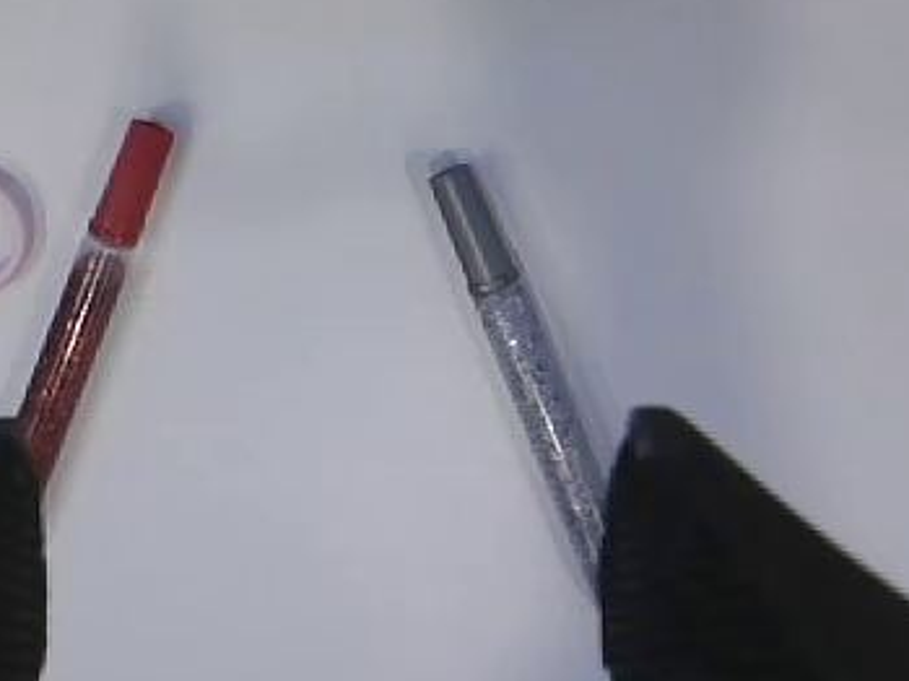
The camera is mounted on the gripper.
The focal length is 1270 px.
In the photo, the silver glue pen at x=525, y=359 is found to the right of the gripper.
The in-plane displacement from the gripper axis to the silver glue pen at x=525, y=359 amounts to 57mm right and 102mm down.
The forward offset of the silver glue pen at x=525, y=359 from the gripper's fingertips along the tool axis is 175mm.
